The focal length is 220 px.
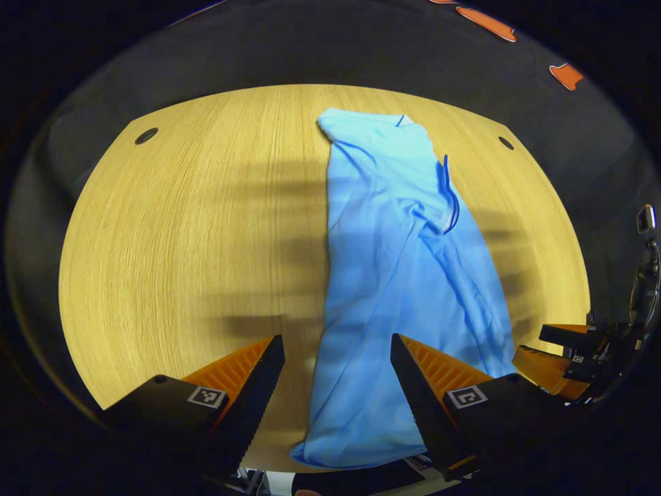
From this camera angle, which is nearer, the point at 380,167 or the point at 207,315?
the point at 207,315

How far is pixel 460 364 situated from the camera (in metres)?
0.087

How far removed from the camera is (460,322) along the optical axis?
0.685 ft

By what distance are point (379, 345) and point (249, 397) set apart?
150 mm

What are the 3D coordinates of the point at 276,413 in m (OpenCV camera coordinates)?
(-0.059, 0.195, 0.162)

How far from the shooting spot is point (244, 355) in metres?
0.109

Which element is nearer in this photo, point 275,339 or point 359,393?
point 275,339

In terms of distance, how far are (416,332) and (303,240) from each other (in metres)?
0.165

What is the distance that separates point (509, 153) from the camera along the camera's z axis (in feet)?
1.255

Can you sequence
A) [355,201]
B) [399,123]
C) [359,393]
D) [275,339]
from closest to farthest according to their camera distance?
[275,339] < [359,393] < [355,201] < [399,123]

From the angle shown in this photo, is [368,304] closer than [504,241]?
Yes

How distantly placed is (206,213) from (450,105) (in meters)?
0.663

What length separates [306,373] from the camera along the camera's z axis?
0.184m

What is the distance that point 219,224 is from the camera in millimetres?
237

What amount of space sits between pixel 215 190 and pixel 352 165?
0.190m

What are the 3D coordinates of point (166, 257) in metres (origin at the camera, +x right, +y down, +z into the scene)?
(-0.201, 0.011, 0.215)

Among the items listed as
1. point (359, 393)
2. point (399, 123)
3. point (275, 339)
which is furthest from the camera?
point (399, 123)

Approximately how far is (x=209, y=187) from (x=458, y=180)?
382 millimetres

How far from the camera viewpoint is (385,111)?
36.2 centimetres

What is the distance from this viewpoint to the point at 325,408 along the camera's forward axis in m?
0.161

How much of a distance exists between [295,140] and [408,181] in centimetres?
18.5

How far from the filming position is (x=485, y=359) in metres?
0.187

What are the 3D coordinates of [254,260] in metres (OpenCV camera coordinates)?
(-0.081, 0.015, 0.224)
